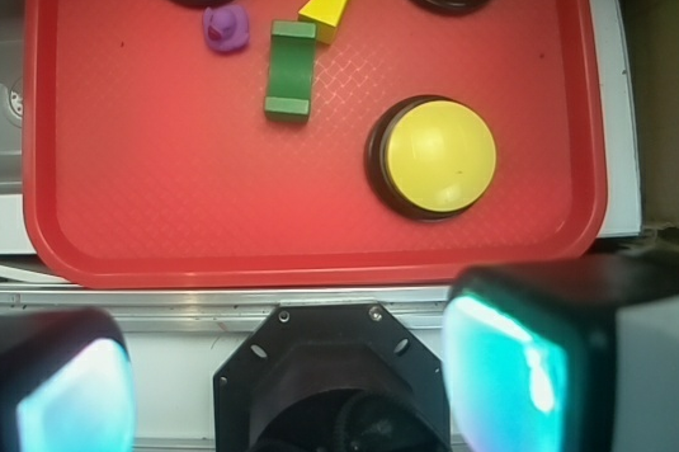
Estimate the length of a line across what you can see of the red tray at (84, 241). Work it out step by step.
Physical span: about 41.6 cm
Opposite edges: (24, 80), (595, 80)
Span in pixels = 595 - 24 = 571 px
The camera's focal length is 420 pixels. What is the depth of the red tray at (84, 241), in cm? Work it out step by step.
Distance from the camera = focal length * physical span / span in pixels = 420 * 41.6 / 571 = 30.6 cm
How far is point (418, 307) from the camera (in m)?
0.289
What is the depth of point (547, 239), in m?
0.303
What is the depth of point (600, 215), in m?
0.292
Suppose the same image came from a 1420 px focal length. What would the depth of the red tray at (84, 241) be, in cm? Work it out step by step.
Distance from the camera = focal length * physical span / span in pixels = 1420 * 41.6 / 571 = 103.5 cm
